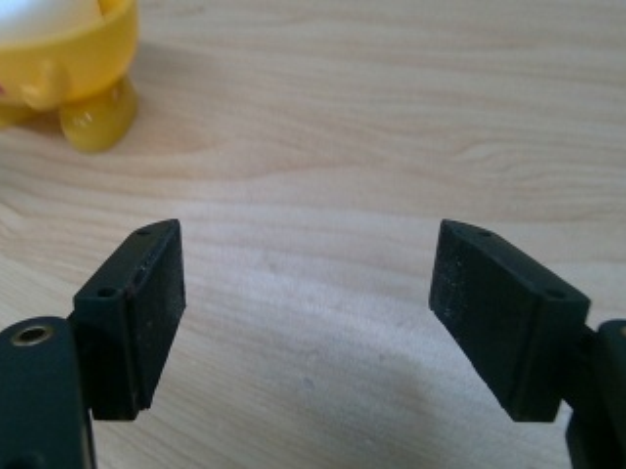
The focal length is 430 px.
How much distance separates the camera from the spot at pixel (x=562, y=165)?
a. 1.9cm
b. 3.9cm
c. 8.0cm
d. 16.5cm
d.
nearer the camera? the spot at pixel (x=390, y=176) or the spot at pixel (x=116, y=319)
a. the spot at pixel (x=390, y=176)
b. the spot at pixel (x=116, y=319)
b.
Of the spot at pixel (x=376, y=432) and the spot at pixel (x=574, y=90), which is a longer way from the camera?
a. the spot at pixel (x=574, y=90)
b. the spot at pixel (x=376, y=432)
a.
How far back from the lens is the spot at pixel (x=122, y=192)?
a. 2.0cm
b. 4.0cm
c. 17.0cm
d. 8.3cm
c.
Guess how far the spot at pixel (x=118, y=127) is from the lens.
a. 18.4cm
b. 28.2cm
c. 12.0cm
a.
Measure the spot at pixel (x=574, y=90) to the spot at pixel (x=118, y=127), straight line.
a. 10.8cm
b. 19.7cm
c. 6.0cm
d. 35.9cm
b.
